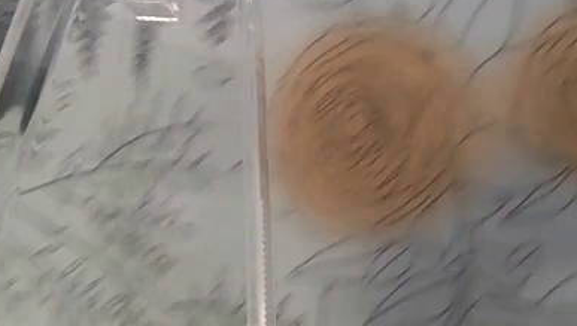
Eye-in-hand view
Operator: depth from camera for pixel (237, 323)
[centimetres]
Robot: Close to 12.8 centimetres.
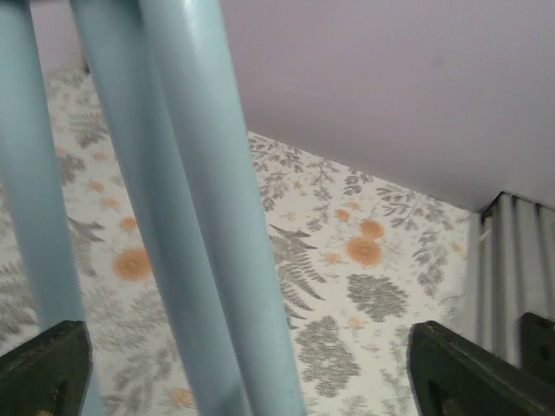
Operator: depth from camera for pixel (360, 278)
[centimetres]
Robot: Close to 40.6 centimetres.
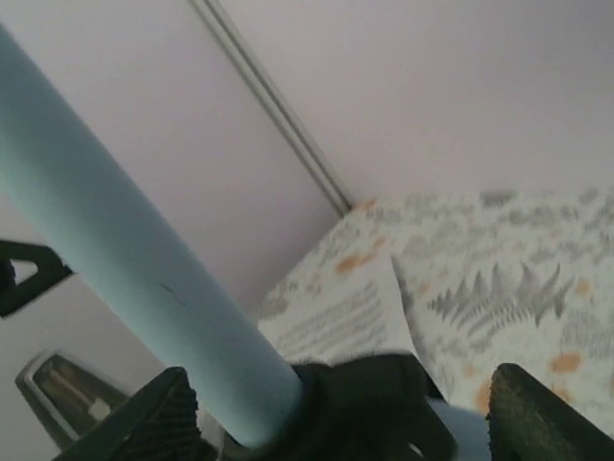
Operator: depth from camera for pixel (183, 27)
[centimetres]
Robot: Close to 81.8 centimetres.
